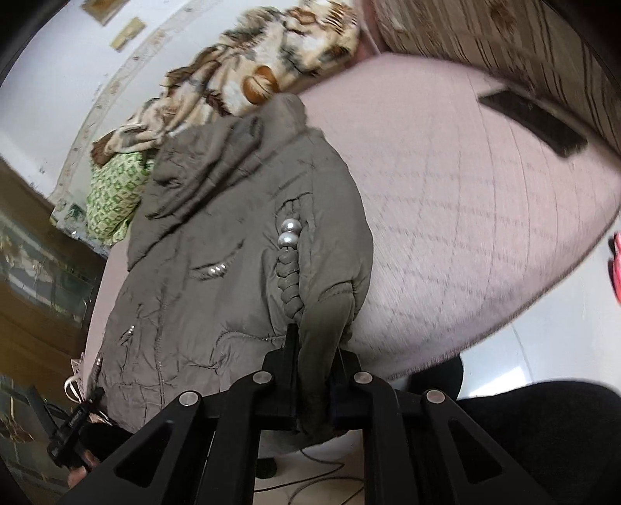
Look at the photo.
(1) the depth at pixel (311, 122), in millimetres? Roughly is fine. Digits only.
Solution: 385
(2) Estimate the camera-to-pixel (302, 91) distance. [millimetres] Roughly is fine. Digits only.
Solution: 556
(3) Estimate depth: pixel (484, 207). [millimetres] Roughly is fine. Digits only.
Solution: 153
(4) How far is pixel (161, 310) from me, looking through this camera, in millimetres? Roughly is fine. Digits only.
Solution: 263
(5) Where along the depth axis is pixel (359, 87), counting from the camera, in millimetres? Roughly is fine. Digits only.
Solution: 384
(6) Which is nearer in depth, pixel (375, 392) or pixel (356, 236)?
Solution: pixel (375, 392)
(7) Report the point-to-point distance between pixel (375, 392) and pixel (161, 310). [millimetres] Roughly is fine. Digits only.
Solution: 286
